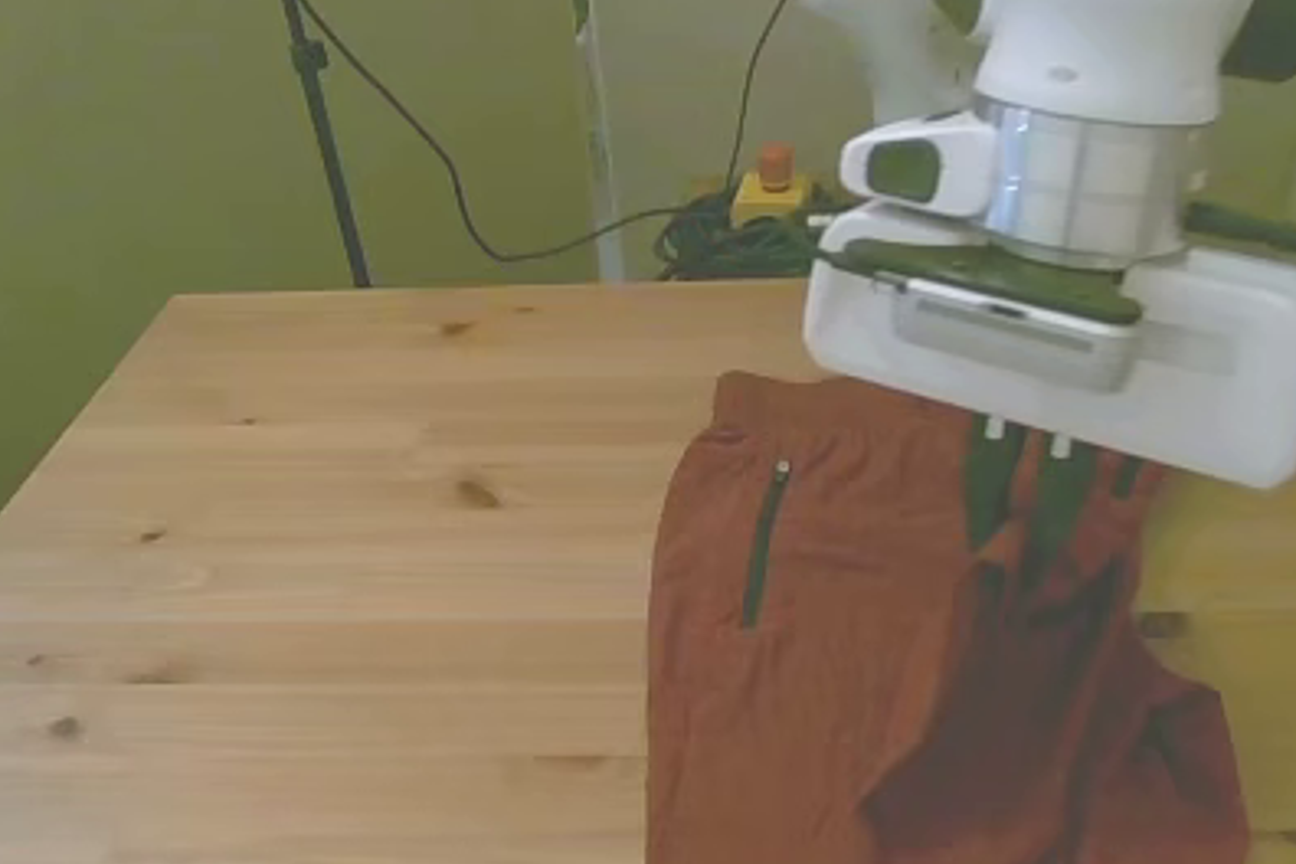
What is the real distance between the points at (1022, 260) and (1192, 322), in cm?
6.4
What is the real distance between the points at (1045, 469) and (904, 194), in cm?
12.5
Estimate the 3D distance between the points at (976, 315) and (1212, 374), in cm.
8.9
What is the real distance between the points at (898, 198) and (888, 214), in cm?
1.3
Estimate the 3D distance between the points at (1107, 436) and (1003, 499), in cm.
5.6
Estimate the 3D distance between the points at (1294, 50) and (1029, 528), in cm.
21.8
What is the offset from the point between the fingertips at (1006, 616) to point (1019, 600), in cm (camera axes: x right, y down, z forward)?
0.2, -1.0, -1.8
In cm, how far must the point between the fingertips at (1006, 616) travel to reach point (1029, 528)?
5.1
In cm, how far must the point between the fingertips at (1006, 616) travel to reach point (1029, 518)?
5.6
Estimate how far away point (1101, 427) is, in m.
0.491
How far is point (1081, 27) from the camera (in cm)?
42.8
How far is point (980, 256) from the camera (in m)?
0.491
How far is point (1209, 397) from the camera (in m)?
0.468
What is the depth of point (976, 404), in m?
0.515
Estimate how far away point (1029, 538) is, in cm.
52.8
